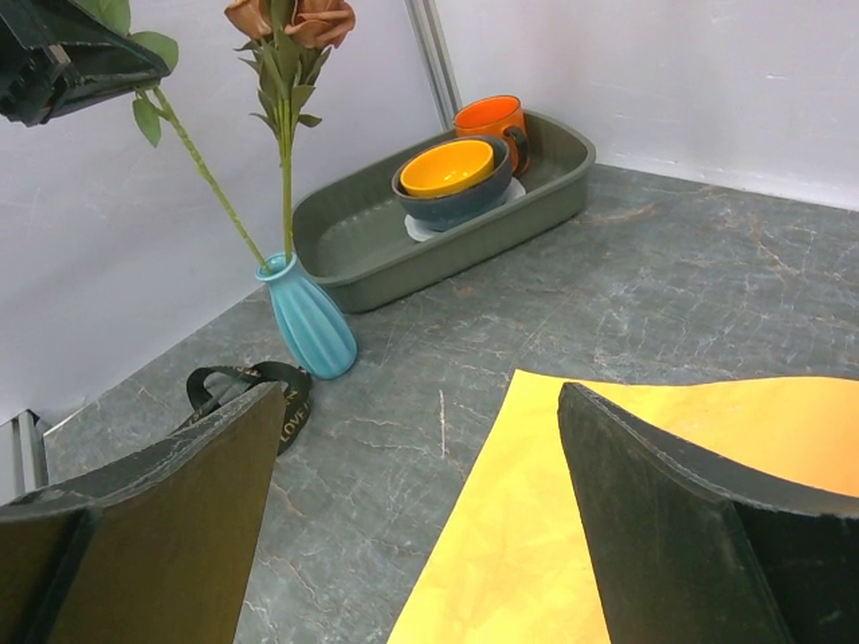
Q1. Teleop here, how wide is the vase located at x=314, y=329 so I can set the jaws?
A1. Probably around 2.1 inches.

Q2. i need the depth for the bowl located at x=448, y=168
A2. I'd estimate 24.1 inches.

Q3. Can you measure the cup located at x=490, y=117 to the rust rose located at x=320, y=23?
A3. roughly 14.9 inches

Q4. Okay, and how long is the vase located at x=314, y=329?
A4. Best guess, 5.0 inches.

